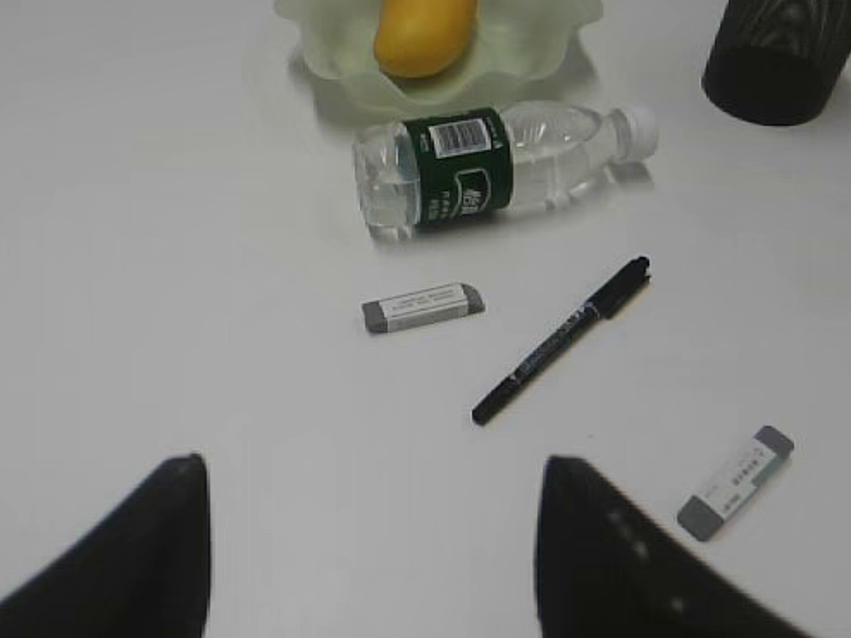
Let me know whether the bottle exceeds 0.1 m in width. Yes or no?
no

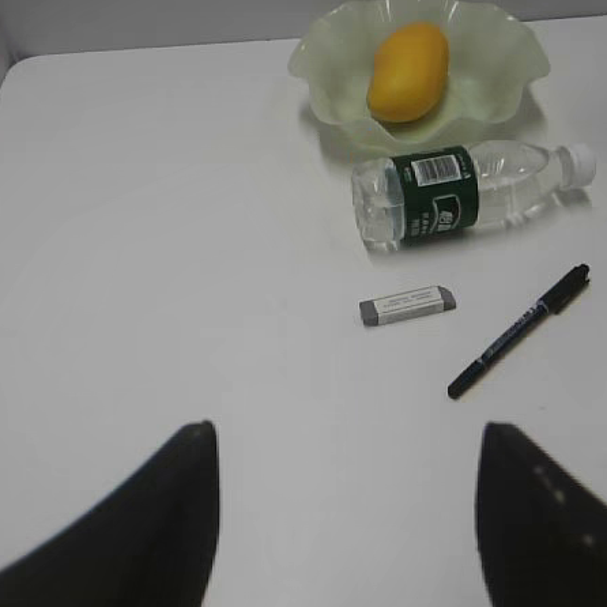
Let me know whether the smooth yellow-orange oblong mango exceeds 0.12 m in width. Yes or no?
no

